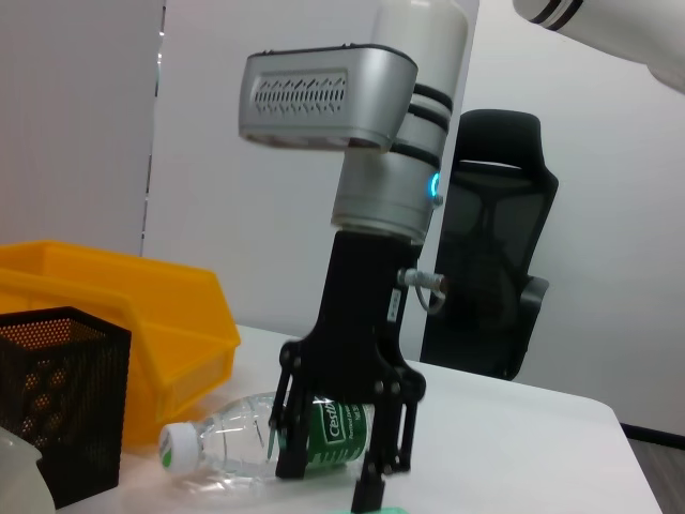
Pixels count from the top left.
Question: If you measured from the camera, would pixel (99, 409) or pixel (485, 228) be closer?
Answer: Pixel (99, 409)

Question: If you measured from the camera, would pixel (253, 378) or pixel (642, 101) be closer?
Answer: Pixel (253, 378)

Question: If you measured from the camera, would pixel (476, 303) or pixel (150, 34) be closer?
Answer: Pixel (150, 34)

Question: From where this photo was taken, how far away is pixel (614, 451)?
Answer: 62.2 centimetres

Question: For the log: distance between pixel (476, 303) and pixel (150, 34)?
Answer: 160.8 centimetres

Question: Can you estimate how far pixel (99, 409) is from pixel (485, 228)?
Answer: 192.9 centimetres

